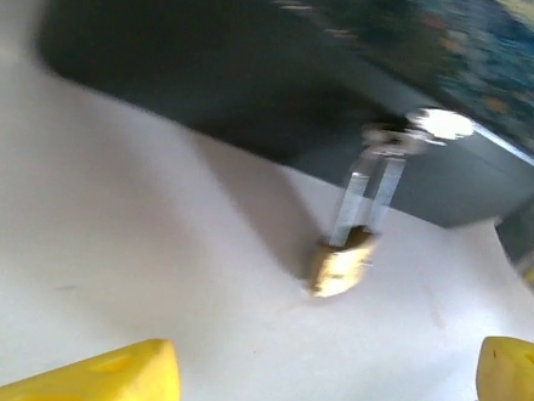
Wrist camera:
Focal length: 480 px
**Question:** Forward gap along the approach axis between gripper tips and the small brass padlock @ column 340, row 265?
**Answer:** 9.6 centimetres

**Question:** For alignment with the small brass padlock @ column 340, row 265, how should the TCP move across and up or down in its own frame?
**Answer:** right: 0.6 centimetres, down: 4.5 centimetres

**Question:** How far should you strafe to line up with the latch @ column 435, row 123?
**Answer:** right: 3.8 centimetres

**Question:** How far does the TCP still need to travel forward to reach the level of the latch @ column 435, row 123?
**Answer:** 9.0 centimetres

